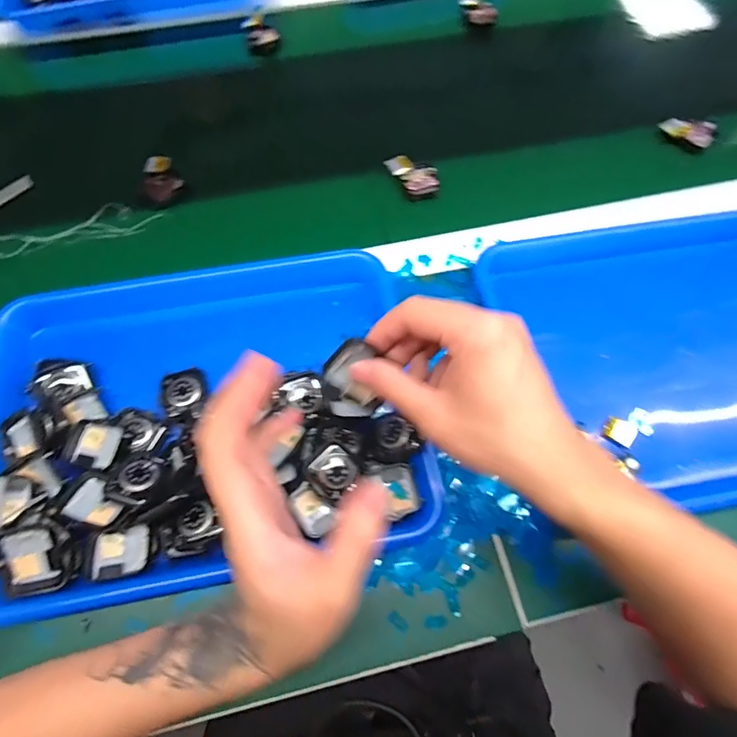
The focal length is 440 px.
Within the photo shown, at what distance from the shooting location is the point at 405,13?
60.5 centimetres

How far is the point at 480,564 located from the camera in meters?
0.330

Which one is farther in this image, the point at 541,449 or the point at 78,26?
the point at 78,26

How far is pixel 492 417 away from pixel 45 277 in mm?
454

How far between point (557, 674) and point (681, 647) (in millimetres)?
369

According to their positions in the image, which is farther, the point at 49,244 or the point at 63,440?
the point at 49,244

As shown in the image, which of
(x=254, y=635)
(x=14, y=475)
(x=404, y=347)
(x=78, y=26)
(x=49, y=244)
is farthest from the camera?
(x=78, y=26)

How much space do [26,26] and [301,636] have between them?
731 millimetres

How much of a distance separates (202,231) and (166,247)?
42 mm

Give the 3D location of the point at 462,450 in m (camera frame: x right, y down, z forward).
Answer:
(0.047, 0.043, 0.227)

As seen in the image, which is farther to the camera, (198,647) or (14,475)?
(14,475)

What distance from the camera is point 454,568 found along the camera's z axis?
12.92 inches

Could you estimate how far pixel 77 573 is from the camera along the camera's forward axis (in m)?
0.293

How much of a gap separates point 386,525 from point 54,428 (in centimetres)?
25.8

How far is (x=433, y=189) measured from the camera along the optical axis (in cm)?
45.8

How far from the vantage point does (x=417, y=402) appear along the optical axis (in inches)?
9.42

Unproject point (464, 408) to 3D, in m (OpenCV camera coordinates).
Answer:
(0.047, 0.021, 0.224)

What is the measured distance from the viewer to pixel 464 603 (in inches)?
12.59

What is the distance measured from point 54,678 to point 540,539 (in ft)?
1.044

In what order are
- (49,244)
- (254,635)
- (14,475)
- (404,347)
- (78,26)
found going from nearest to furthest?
(254,635)
(404,347)
(14,475)
(49,244)
(78,26)

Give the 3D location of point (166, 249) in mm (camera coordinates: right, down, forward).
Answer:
(-215, -125, 462)

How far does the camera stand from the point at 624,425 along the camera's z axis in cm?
36.6

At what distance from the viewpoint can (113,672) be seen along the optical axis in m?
0.223
